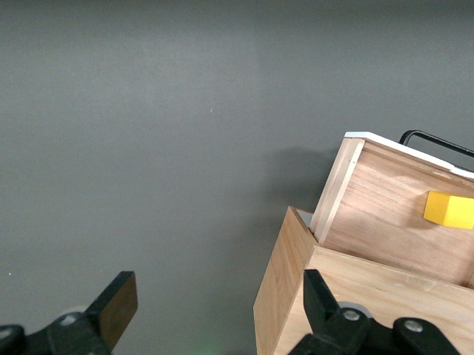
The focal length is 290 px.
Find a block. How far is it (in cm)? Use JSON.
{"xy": [446, 210], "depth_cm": 44.5}
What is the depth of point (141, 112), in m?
0.569
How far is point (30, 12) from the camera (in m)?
0.529
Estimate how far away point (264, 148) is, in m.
0.587
